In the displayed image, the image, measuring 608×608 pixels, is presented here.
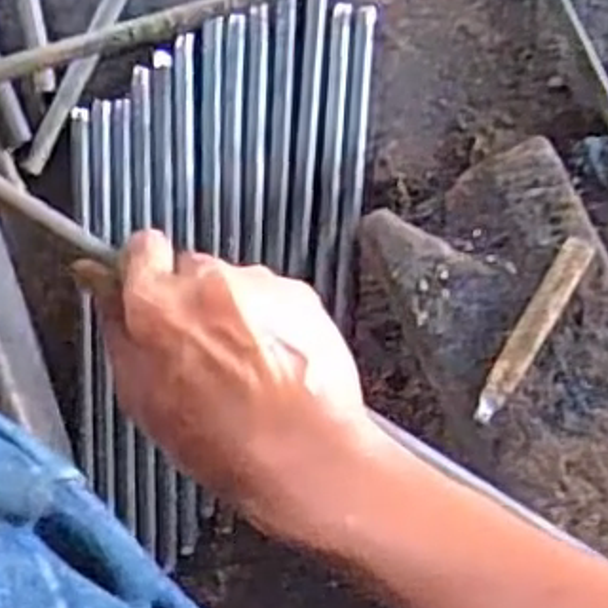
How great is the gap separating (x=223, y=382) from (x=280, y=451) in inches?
1.29

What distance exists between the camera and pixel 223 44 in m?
0.664

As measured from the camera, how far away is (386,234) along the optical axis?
0.617 m

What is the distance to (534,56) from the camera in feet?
2.266

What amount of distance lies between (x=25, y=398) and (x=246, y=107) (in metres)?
0.217

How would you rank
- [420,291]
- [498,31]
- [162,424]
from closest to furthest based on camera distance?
[162,424]
[420,291]
[498,31]

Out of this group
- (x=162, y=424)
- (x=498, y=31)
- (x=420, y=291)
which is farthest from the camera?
(x=498, y=31)

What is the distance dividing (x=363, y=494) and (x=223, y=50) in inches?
14.55

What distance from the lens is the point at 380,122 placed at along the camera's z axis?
675 mm

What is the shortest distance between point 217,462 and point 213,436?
0.010m

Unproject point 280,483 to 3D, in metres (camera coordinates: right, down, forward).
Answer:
(-0.008, 0.065, 0.386)

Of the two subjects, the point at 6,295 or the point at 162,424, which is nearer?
the point at 162,424

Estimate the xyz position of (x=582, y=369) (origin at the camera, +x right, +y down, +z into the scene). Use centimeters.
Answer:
(16.1, 3.8, 61.3)

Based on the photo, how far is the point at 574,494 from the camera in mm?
605

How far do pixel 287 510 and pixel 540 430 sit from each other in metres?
0.265

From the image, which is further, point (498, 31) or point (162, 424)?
point (498, 31)

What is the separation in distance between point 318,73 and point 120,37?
4.96 inches

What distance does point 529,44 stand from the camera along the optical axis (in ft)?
2.269

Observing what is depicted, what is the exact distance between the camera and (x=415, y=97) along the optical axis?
2.235 ft

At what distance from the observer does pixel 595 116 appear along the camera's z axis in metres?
0.679

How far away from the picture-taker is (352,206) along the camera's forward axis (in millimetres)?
661

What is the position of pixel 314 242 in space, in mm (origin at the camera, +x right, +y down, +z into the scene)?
(7, -37, 659)
